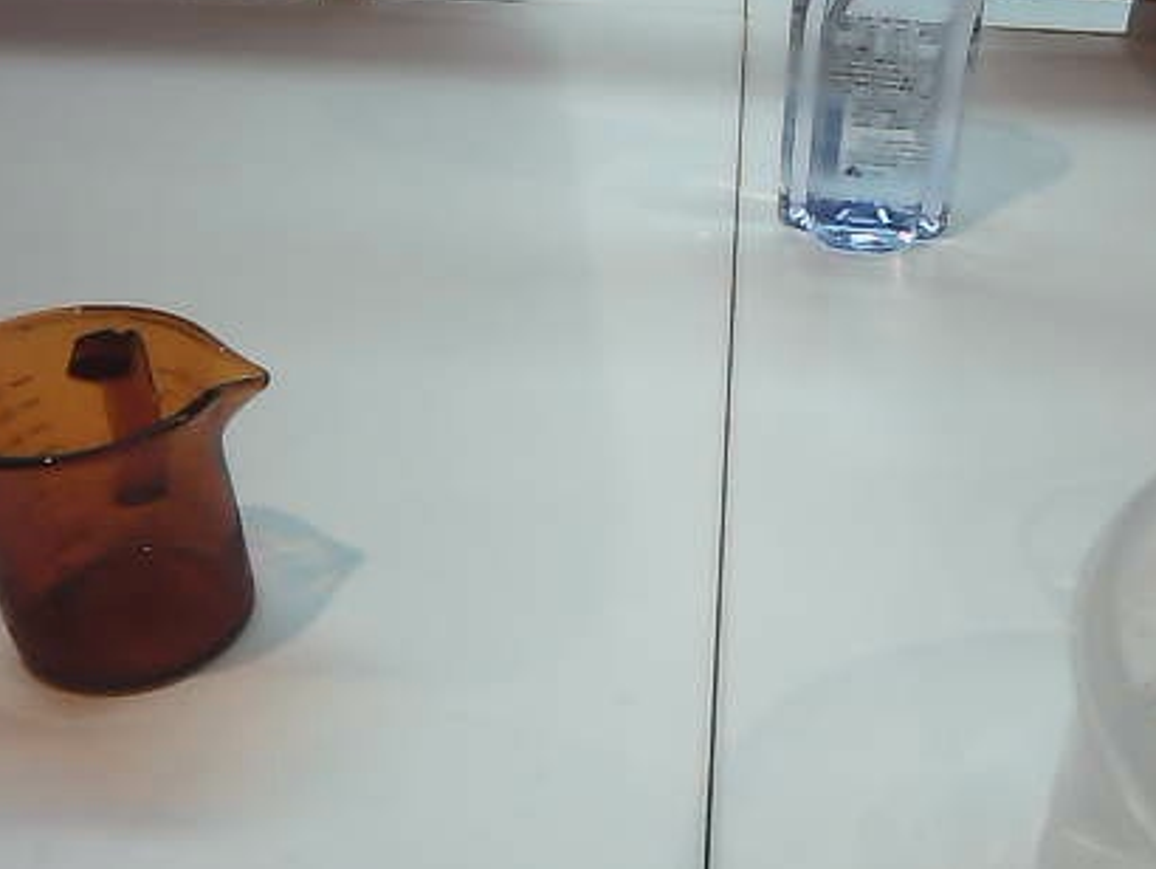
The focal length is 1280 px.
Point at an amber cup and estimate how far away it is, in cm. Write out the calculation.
Position in the image: (69, 421)
Edge pixels: (17, 320), (227, 645)
Size in the image = sqrt((227 - 17)**2 + (645 - 320)**2) = 387 px
True size ~ 7.9 cm
Distance = focal length * true size / size in the image = 1280 * 7.9 / 387 = 26.1 cm
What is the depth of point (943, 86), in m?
0.42
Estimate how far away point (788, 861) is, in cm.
24.4
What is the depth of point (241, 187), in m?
0.47
